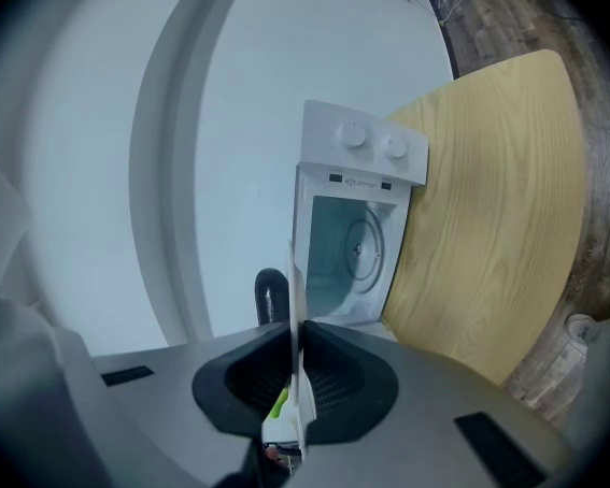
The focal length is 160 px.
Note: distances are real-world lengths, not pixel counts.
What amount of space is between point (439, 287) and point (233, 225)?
61.6cm

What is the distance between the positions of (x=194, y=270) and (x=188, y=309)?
22.9 centimetres

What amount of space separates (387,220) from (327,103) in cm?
25.2

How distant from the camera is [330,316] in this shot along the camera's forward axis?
1.275ft

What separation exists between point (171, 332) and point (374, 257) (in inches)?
34.52

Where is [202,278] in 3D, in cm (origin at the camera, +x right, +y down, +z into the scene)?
(-43.2, 15.1, 61.2)

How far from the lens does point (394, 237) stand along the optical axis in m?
0.32

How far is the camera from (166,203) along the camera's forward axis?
19.41 inches

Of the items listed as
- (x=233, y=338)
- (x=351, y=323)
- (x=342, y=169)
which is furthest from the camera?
(x=351, y=323)

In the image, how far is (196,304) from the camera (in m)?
0.65

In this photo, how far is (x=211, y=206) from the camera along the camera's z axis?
0.53 m

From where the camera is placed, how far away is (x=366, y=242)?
0.41 m

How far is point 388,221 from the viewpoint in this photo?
1.067 ft

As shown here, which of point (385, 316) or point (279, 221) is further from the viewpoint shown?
point (279, 221)

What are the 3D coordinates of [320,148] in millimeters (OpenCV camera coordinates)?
(22, -133, 207)

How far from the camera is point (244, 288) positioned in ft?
2.15
